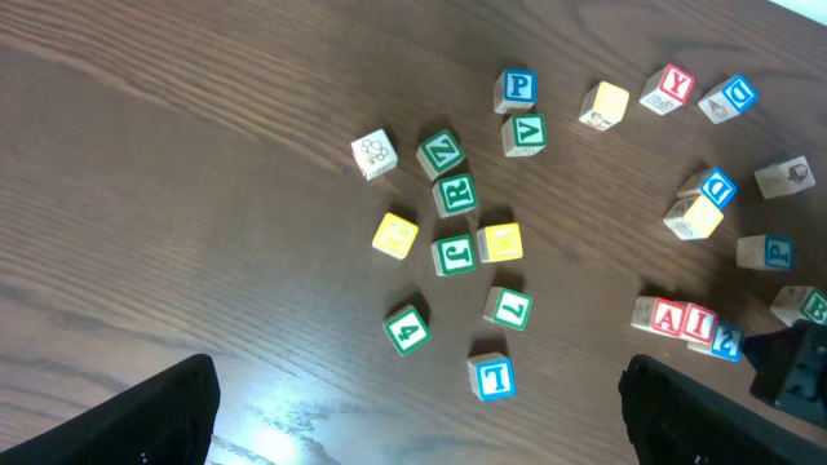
<question>On the horizontal interval spanning the centers of the red-edged block seen at (699, 327) and the yellow cube seen at (397, 231), which end, right or left, is the red-edged block seen at (699, 327) at?</question>
<answer>right</answer>
<question>Does nudging the yellow cube seen at (397, 231) on its right side, as the camera sees it, move it farther or closer, relative to the red-edged block seen at (699, 327)?</question>
<answer>farther</answer>
